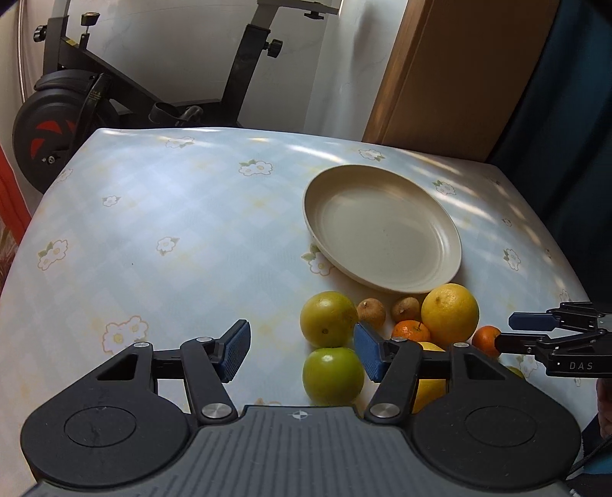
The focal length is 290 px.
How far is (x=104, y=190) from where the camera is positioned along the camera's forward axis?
0.299 m

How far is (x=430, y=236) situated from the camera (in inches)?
13.36

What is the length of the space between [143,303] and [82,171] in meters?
0.262

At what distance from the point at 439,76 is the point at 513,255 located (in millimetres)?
340

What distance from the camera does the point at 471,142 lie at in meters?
0.530

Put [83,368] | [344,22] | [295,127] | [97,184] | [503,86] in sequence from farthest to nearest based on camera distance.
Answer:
[295,127]
[344,22]
[503,86]
[97,184]
[83,368]

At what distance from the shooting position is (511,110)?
454 millimetres

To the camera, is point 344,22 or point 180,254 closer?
point 180,254

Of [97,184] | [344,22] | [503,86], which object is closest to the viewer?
[97,184]

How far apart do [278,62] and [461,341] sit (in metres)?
1.014

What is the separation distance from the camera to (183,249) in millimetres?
269

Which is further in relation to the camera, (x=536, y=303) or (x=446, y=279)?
(x=536, y=303)

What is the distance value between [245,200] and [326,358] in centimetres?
21.2

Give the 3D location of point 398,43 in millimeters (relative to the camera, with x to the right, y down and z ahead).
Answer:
(174, -387, 384)

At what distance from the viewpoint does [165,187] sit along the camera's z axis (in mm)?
319

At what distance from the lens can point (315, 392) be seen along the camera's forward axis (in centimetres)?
18.2

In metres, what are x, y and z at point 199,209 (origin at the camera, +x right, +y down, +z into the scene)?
(-0.115, -0.056, 0.306)

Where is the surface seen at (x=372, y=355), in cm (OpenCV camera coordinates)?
(2.9, 3.9, 11.0)

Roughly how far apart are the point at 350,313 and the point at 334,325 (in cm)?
1.7

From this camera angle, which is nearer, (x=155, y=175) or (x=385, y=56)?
(x=155, y=175)

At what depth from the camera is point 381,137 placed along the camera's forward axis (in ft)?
1.681

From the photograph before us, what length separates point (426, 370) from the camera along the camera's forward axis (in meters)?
0.093

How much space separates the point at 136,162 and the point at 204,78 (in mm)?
719
